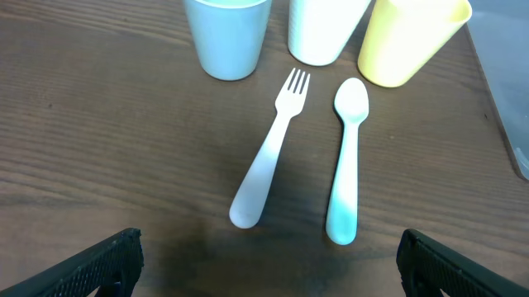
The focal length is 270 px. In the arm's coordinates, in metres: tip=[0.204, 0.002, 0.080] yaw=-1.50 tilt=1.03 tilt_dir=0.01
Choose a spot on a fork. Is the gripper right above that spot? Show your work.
Fork: pixel (246, 207)
Spot straight below the gripper: (248, 278)
Gap right in the image ≈ -0.004 m
Gap up in the image ≈ 0.046 m
Image right, in the arm's axes = (cos(yaw), sin(yaw)) = (cos(-1.50), sin(-1.50)) = (0.071, -0.997)
Image up, in the arm's axes = (-sin(yaw), cos(yaw)) = (0.997, 0.071)
Move = gap right · image right + gap up · image up = -0.004 · (0.071, -0.997) + 0.046 · (0.997, 0.071) = (0.046, 0.007) m
Target = tip + move = (0.204, 0.002) + (0.046, 0.007) = (0.250, 0.009) m
Distance to move = √(0.046² + 0.007²) = 0.047 m
Lined up (within 0.02 m)? 0.047 ≥ 0.02, so no
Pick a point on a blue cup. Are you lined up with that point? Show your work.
Blue cup: pixel (226, 25)
Spot straight below the gripper: (248, 278)
Gap right in the image ≈ -0.028 m
Gap up in the image ≈ 0.162 m
Image right, in the arm's axes = (cos(yaw), sin(yaw)) = (cos(-1.50), sin(-1.50)) = (0.071, -0.997)
Image up, in the arm's axes = (-sin(yaw), cos(yaw)) = (0.997, 0.071)
Move = gap right · image right + gap up · image up = -0.028 · (0.071, -0.997) + 0.162 · (0.997, 0.071) = (0.160, 0.039) m
Target = tip + move = (0.204, 0.002) + (0.160, 0.039) = (0.364, 0.041) m
Distance to move = √(0.160² + 0.039²) = 0.165 m
Lined up (within 0.02 m)? 0.165 ≥ 0.02, so no
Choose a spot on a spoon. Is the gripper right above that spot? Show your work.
Spoon: pixel (351, 102)
Spot straight below the gripper: (248, 278)
Gap right in the image ≈ 0.090 m
Gap up in the image ≈ 0.152 m
Image right, in the arm's axes = (cos(yaw), sin(yaw)) = (cos(-1.50), sin(-1.50)) = (0.071, -0.997)
Image up, in the arm's axes = (-sin(yaw), cos(yaw)) = (0.997, 0.071)
Move = gap right · image right + gap up · image up = 0.090 · (0.071, -0.997) + 0.152 · (0.997, 0.071) = (0.158, -0.079) m
Target = tip + move = (0.204, 0.002) + (0.158, -0.079) = (0.362, -0.077) m
Distance to move = √(0.158² + (-0.079)²) = 0.177 m
Lined up (within 0.02 m)? 0.177 ≥ 0.02, so no
